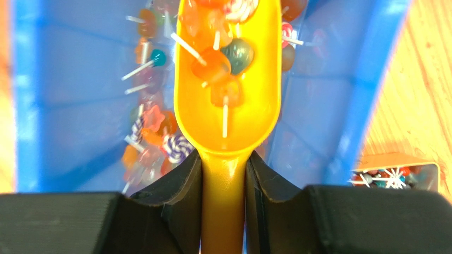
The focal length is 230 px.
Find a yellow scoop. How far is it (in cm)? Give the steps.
Position in the image: (225, 152)
Edge pixels: (179, 126), (273, 127)
Apparent span = sqrt((273 - 179)^2 + (127 - 126)^2) = 94 px
True span: about 4.7 cm
Distance from the camera = focal length * true span / apparent span = 230 * 4.7 / 94 = 11.5 cm
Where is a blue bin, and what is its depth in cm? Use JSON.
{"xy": [76, 36], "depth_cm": 12.8}
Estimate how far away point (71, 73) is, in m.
0.130
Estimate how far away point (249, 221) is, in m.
0.100
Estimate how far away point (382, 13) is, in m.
0.087
